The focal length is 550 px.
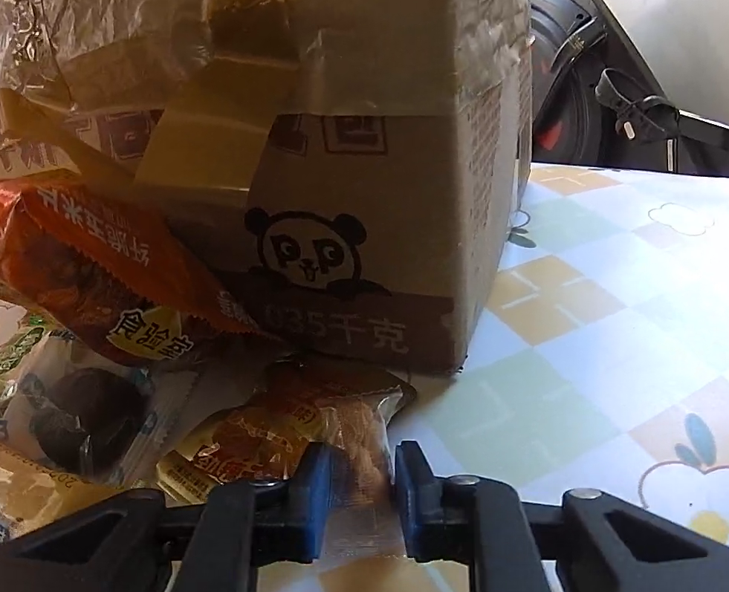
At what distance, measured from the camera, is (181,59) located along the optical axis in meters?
0.163

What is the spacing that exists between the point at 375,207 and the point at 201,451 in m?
0.104

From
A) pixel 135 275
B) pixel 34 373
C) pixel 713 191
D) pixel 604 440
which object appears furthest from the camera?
pixel 713 191

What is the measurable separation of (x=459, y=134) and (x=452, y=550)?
11.3 cm

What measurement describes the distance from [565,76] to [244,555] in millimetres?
1161

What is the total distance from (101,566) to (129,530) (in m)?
0.012

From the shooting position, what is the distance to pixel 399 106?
15.0 cm

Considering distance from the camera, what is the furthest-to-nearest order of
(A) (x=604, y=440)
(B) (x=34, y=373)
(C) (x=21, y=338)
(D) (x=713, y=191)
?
(D) (x=713, y=191) > (C) (x=21, y=338) > (B) (x=34, y=373) > (A) (x=604, y=440)

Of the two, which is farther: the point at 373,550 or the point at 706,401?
the point at 706,401

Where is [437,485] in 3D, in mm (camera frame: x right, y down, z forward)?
(14, 36, 101)

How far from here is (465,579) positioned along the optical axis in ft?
0.448

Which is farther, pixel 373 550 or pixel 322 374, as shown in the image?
pixel 322 374

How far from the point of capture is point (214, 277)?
21.1cm

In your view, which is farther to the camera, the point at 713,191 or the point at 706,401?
the point at 713,191

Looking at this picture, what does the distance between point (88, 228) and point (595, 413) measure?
170 mm

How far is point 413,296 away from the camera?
18.8cm

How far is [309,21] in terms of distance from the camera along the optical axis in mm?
144

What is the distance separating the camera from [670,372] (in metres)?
0.190

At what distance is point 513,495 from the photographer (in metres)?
0.089

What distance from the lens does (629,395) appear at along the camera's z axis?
18.5 cm

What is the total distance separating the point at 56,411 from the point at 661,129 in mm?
798

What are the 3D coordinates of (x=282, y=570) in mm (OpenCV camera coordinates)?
(-24, 79, 146)

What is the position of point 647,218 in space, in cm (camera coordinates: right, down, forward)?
(16.7, -4.8, 29.6)
